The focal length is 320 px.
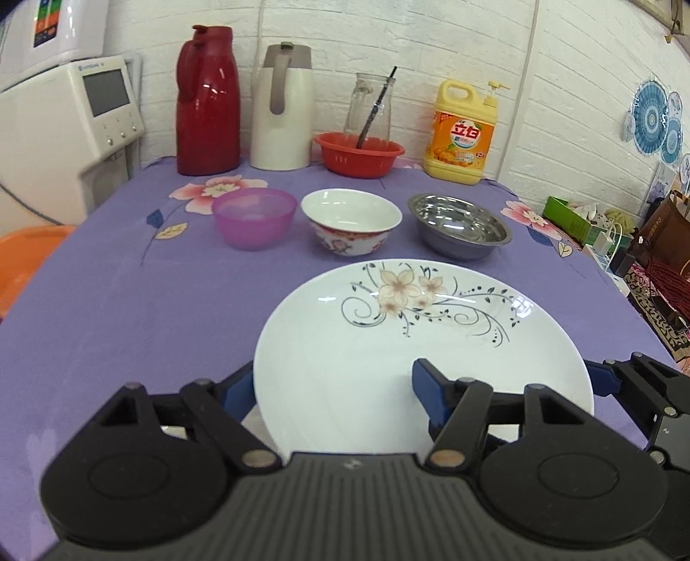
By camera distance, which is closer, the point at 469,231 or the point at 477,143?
the point at 469,231

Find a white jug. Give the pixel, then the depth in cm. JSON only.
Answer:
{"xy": [283, 108], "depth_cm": 48.6}

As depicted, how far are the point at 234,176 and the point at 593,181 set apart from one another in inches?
43.63

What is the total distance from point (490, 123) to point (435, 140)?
13.7 cm

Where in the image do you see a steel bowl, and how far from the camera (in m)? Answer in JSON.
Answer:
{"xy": [461, 225], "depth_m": 0.437}

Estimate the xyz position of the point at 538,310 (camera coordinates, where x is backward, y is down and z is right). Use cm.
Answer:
(-18.5, 1.5, 11.8)

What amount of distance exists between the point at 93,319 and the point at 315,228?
0.246 metres

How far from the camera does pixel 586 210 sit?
2.615 ft

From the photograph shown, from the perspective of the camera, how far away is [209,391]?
9.6 centimetres

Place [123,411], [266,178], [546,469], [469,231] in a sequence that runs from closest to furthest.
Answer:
1. [546,469]
2. [123,411]
3. [469,231]
4. [266,178]

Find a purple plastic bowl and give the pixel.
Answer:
(255, 218)

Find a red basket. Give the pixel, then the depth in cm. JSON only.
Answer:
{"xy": [360, 153], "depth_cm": 55.0}

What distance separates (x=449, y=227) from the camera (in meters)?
0.437

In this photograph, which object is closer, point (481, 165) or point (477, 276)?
point (477, 276)

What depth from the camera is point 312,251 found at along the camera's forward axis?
36.3 centimetres

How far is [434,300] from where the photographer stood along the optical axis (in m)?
0.213

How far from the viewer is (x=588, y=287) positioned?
405mm

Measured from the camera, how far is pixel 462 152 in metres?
0.650

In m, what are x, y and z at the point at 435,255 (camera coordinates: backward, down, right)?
(-0.400, -0.041, 0.100)

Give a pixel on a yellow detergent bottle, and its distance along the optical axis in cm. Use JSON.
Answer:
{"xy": [461, 133], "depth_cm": 62.4}

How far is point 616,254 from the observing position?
0.596 meters

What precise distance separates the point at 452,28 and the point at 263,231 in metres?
0.683

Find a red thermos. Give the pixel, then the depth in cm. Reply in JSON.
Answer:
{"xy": [209, 103], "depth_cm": 47.7}
